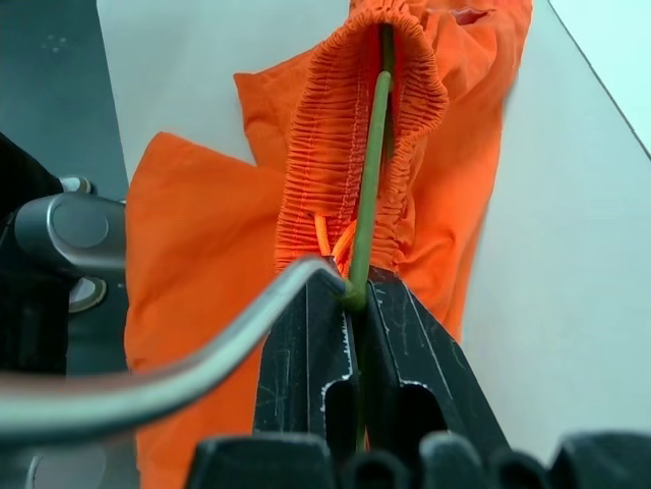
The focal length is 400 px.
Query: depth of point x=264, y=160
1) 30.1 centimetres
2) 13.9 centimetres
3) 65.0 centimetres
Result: 1
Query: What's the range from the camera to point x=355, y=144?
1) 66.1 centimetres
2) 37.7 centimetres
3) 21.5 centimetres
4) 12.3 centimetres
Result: 4
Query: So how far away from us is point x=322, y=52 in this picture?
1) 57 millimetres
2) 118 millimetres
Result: 2
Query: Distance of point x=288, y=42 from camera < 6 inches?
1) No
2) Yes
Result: 1
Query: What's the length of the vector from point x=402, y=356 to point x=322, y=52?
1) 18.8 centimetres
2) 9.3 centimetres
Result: 2
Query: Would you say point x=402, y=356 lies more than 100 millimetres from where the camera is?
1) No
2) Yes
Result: 1
